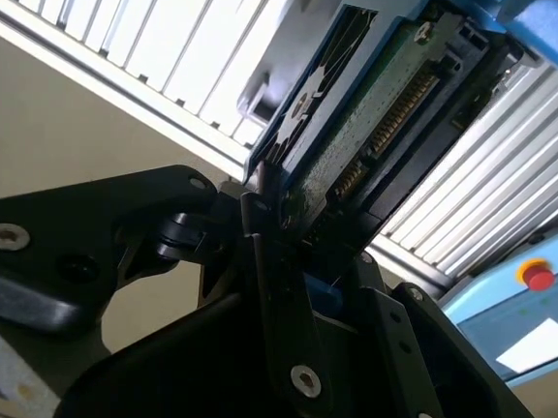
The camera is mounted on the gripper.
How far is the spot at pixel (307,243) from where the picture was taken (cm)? 11.1
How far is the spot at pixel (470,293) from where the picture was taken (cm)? 45.0
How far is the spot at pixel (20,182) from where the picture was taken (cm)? 132.5
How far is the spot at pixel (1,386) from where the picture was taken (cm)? 5.8
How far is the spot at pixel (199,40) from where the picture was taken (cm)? 35.3
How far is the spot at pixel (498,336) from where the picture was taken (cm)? 49.1
